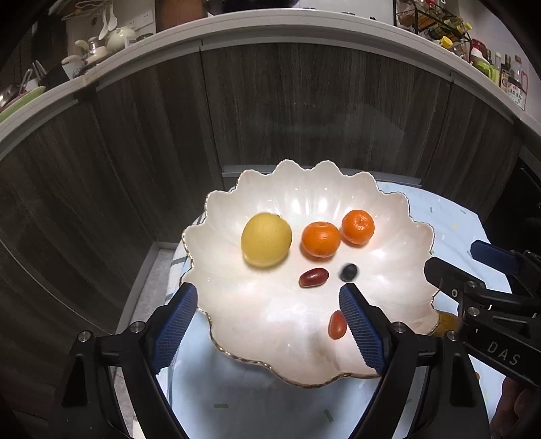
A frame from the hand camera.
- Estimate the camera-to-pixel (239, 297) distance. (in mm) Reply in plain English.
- Seen from the camera, pixel (239, 297) lies at a depth of 213 millimetres.
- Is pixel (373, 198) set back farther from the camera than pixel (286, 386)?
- yes
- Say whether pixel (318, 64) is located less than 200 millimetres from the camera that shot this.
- no
